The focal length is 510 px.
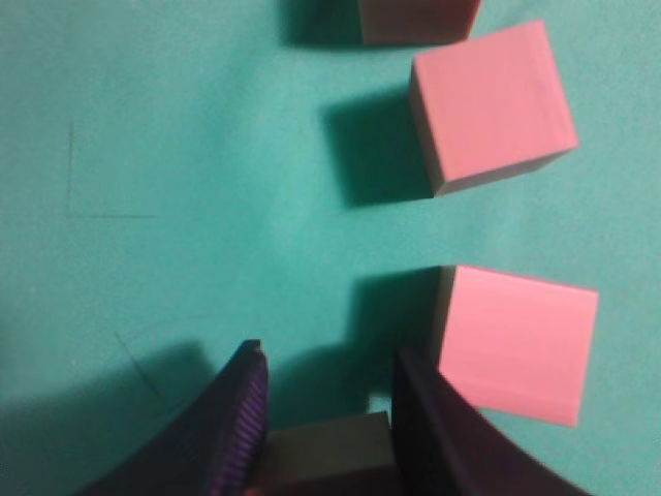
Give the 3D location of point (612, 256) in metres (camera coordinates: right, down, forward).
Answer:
(0.075, 0.007, 0.138)

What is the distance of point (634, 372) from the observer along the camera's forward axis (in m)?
0.136

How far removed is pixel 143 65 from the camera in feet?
0.506

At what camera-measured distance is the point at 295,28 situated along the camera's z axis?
150 millimetres

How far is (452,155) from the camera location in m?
0.118

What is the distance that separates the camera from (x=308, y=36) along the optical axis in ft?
0.491

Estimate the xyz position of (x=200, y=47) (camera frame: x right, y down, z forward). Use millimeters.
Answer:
(-40, -55, 153)

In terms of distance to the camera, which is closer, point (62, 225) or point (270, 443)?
point (270, 443)

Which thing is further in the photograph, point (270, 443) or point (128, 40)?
point (128, 40)

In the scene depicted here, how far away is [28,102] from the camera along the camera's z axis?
15.8cm

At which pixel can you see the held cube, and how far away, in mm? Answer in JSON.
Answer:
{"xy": [329, 457], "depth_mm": 101}

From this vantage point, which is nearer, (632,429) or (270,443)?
(270,443)

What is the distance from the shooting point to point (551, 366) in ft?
0.358

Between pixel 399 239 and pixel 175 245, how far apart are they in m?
0.066

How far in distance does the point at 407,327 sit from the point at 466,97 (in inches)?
2.47

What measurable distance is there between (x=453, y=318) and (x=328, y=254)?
4.4cm

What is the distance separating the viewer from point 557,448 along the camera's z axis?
0.136 meters

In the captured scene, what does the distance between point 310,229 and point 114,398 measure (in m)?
0.075
